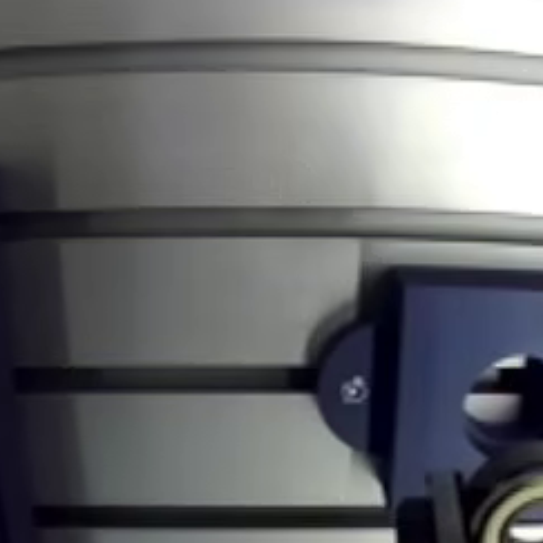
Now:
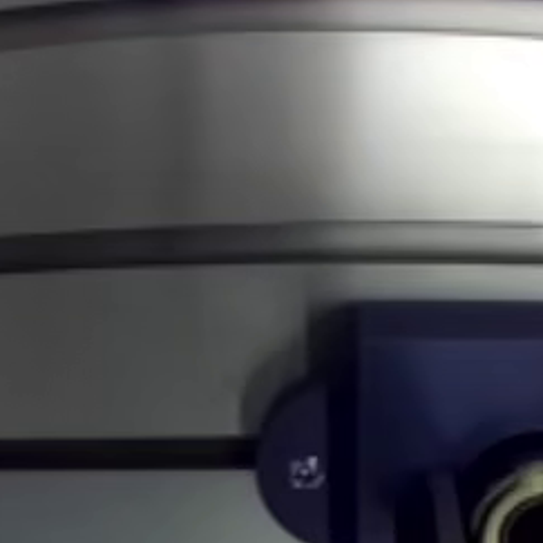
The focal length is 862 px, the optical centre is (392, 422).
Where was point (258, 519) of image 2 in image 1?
[315, 431]
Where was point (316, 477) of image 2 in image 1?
[361, 393]
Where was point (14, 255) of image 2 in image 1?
[139, 225]
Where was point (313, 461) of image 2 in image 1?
[359, 380]
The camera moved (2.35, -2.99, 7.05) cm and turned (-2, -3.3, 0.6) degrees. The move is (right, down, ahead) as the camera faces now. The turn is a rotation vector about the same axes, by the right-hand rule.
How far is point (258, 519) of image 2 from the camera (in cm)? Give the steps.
Same point in image 1: (315, 431)
Lens distortion: small
Without the rotation = (315, 431) rotated by (2, 3.3, -0.6) degrees = (365, 401)
Shift in y = 401 - 519 = -118 px
Pixels from centre = 401 - 422 = -21 px
Depth = (focal length × move down - pixels from centre × move ahead) / shift = (862 × (-2.99) - (-21) × 7.05) / (-118) = (-2577.38 - (-148.05)) / (-118) = -2429.33 / (-118) = 20.6 cm
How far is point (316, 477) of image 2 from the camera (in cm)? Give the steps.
Same point in image 1: (361, 393)
Lens distortion: small
Without the rotation = (361, 393) rotated by (2, 3.3, -0.6) degrees = (410, 363)
Shift in y = 363 - 477 = -114 px
Pixels from centre = 363 - 422 = -59 px
Depth = (focal length × move down - pixels from centre × move ahead) / shift = (862 × (-2.99) - (-59) × 7.05) / (-114) = (-2577.38 - (-415.95)) / (-114) = -2161.43 / (-114) = 19.0 cm
